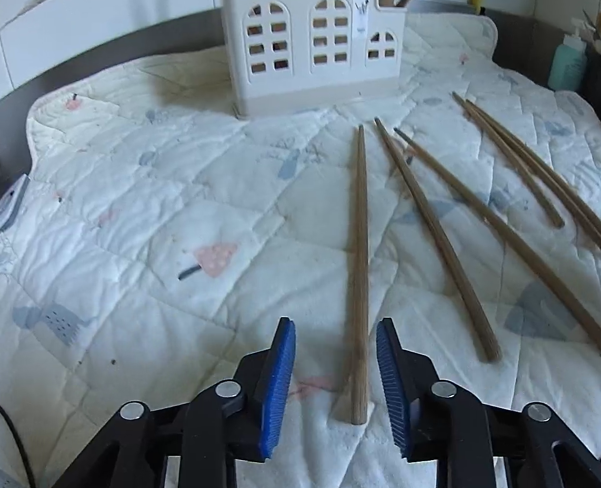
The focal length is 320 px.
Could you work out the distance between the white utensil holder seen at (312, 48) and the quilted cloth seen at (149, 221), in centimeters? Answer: 21.7 centimeters.
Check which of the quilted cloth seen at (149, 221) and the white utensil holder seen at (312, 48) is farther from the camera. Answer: The white utensil holder.
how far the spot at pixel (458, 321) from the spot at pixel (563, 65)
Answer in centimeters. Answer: 57.4 centimeters.
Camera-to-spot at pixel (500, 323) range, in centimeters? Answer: 13.7 centimeters.
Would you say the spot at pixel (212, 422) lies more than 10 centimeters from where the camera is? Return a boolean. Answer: False
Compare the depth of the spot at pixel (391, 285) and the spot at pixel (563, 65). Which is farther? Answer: The spot at pixel (563, 65).
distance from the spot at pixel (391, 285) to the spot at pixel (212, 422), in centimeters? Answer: 12.0 centimeters.
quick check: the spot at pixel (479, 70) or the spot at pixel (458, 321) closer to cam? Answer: The spot at pixel (458, 321).
